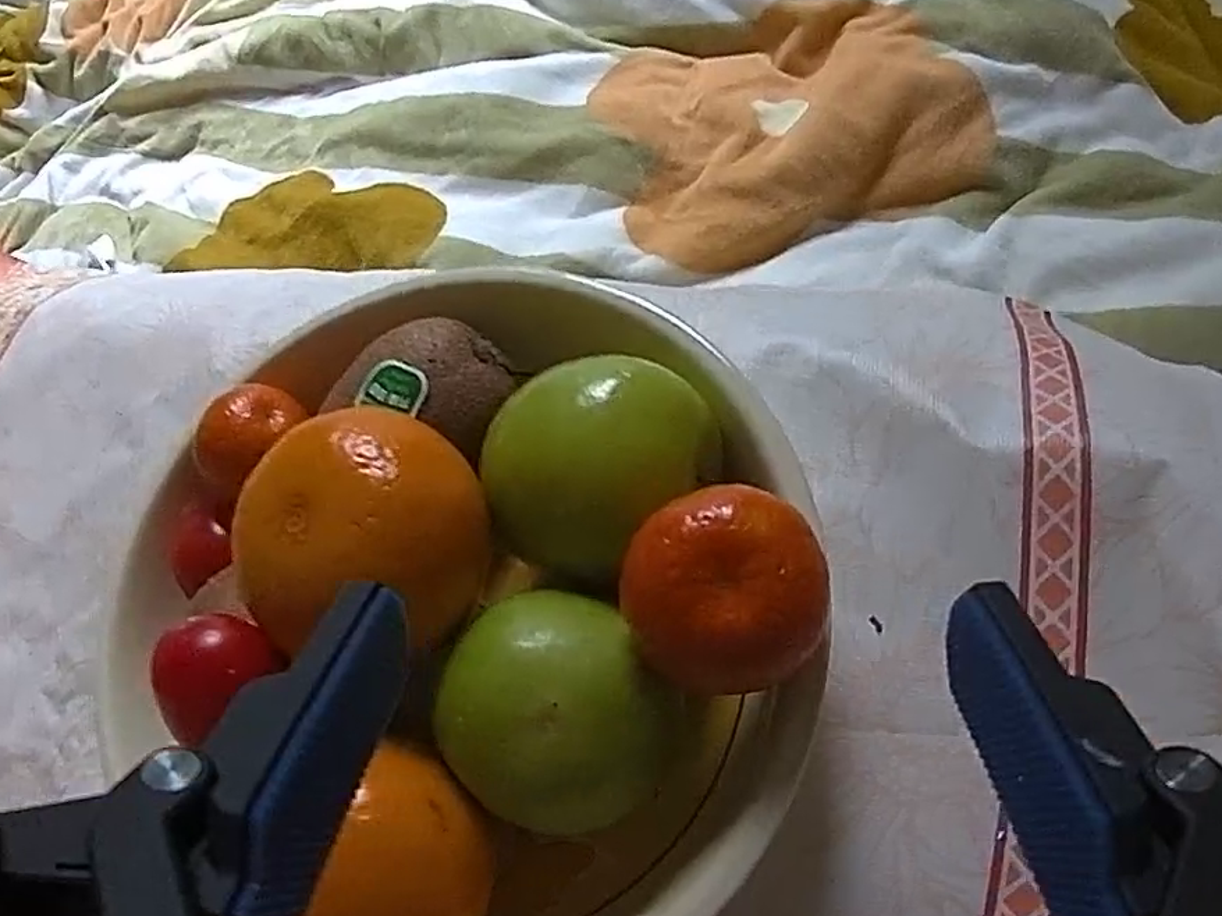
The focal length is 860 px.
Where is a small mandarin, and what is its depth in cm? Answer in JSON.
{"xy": [725, 590], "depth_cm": 14.8}
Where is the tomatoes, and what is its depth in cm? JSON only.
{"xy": [213, 674], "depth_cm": 14.4}
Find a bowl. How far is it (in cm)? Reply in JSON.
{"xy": [767, 425], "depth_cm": 18.9}
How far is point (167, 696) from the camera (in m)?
0.145
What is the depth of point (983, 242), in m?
0.461
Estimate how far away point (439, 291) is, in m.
0.234
